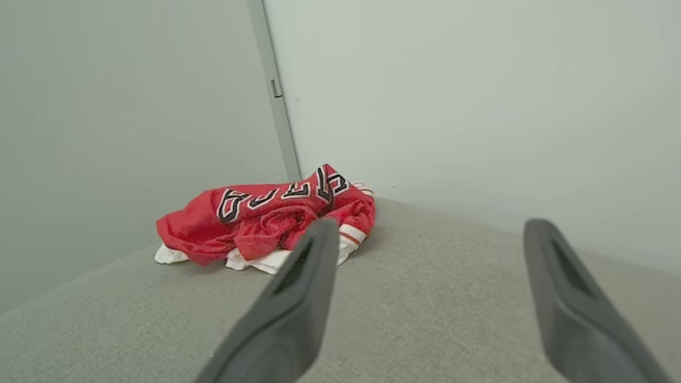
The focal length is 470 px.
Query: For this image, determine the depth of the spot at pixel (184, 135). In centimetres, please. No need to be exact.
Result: That's 89 cm.
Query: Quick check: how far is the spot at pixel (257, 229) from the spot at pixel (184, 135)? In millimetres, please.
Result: Approximately 469 mm.
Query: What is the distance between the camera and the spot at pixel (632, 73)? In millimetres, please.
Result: It's roughly 479 mm from the lens.
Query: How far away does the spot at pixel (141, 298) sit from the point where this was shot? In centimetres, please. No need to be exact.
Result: The camera is 47 cm from the spot at pixel (141, 298).
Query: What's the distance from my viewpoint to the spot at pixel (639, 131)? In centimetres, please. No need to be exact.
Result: Around 49 cm.
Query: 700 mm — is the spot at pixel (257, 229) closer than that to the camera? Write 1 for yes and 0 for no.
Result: 1
